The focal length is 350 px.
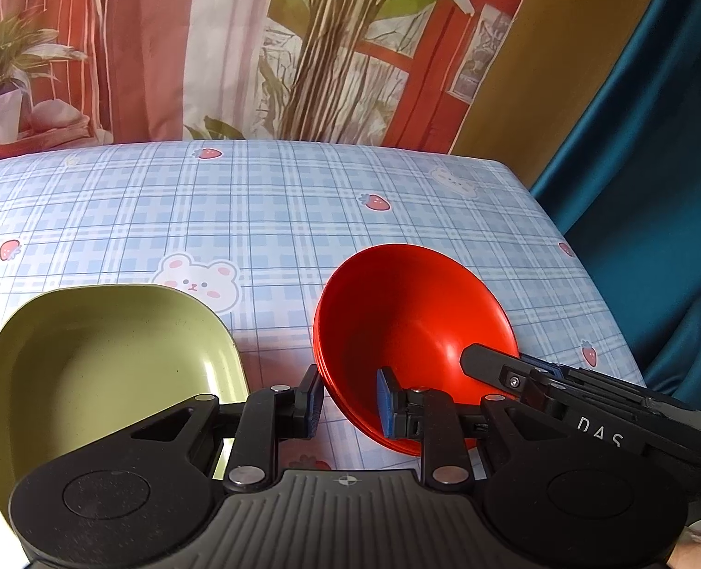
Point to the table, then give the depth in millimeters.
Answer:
(263, 220), 283 millimeters

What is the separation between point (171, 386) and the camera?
16.4cm

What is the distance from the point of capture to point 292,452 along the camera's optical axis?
0.594ft

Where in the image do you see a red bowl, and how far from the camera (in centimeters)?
(411, 321), 21.2 centimeters

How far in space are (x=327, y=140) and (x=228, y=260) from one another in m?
0.295

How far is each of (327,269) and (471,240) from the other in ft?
0.545

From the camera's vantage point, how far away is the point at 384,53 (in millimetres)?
365

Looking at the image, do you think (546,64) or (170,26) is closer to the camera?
(170,26)

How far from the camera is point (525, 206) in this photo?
43.0 cm

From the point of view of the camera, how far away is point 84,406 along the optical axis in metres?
0.138

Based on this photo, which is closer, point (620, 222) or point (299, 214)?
point (299, 214)

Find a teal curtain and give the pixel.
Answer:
[656, 187]

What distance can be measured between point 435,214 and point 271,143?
20.3 cm

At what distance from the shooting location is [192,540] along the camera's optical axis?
39 millimetres

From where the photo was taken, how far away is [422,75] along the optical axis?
39.1 centimetres

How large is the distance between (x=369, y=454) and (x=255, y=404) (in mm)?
129

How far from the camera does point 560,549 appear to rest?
34 mm

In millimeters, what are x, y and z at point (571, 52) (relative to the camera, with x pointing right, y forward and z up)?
(352, 372, 371)

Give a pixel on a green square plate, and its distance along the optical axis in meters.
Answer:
[101, 363], 0.154 meters

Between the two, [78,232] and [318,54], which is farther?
[318,54]

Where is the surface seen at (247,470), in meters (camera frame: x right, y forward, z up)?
(-0.020, 0.060, -0.037)
